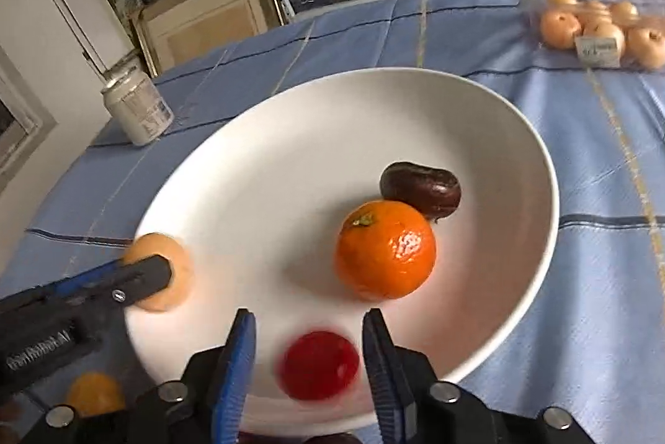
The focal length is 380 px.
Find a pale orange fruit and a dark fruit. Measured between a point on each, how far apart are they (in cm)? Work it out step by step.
Pale orange fruit: at (177, 262), depth ≈ 20.6 cm
Dark fruit: at (420, 189), depth ≈ 17.3 cm
Difference across the image ≈ 13.2 cm
Depth difference = 20.6 - 17.3 = 3.3 cm
Total distance = √(difference across the image² + depth difference²) = √(13.2² + 3.3²) = 13.6 cm
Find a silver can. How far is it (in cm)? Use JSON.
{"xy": [137, 106], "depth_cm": 40.2}
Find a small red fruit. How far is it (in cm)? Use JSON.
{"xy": [320, 366], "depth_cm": 14.0}
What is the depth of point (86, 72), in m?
1.228
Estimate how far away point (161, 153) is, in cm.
40.4
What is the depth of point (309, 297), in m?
0.199
